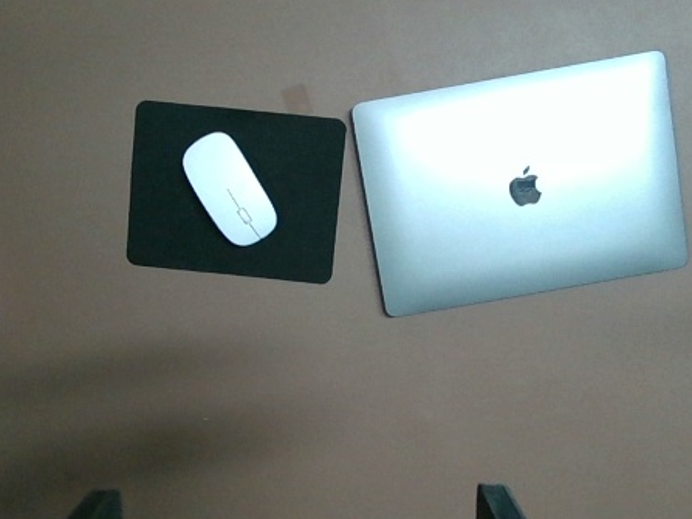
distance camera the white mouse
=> 57.1 cm from the camera.
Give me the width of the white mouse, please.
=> The white mouse: about 5.7 cm.
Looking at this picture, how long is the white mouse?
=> 11.2 cm or so.
